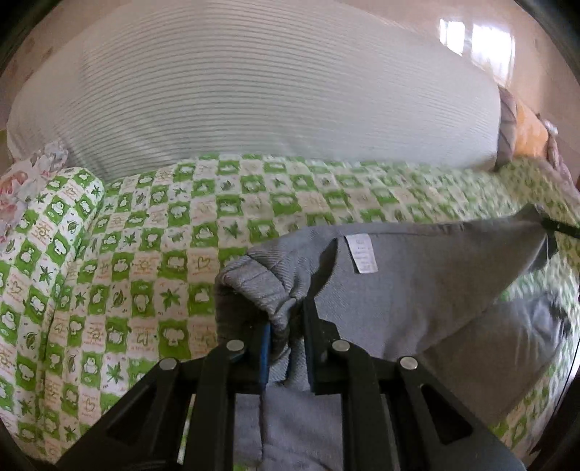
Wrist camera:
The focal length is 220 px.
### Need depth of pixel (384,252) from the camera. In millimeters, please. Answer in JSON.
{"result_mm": 180}

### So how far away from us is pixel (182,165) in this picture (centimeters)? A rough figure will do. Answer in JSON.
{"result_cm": 35}

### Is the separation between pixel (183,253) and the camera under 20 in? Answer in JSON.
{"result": true}

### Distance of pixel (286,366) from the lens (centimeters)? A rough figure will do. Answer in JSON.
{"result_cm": 10}

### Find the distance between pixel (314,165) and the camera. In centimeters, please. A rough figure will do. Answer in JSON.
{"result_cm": 39}

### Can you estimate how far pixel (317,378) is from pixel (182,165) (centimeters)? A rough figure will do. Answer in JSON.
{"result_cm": 40}

